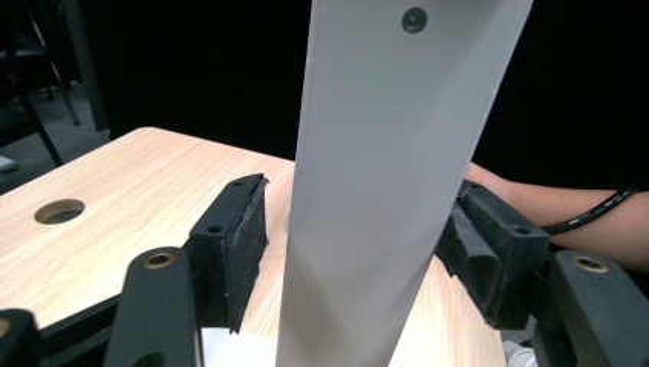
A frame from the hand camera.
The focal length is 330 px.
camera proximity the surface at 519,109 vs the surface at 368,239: surface at 368,239
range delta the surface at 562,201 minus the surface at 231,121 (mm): -864
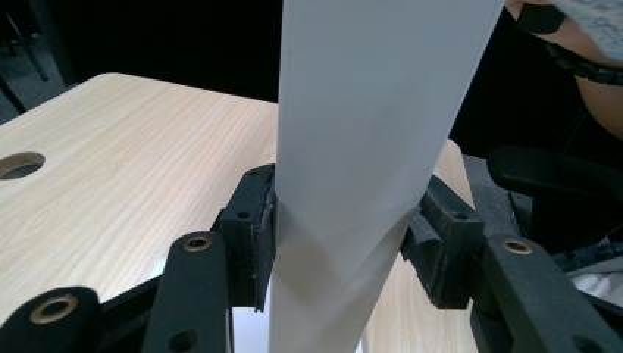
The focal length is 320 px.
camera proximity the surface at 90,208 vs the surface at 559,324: surface at 559,324
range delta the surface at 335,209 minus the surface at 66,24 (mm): -1146
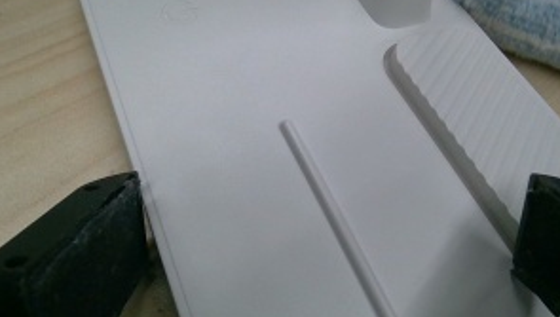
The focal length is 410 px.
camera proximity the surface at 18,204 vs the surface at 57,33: surface at 18,204
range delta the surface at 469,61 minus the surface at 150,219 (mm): 40
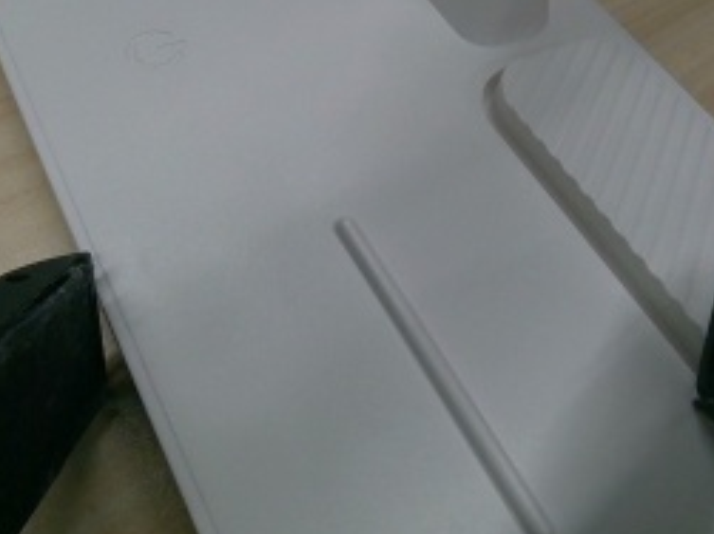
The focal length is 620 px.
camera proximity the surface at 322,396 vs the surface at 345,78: surface at 322,396
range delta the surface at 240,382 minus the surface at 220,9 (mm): -33
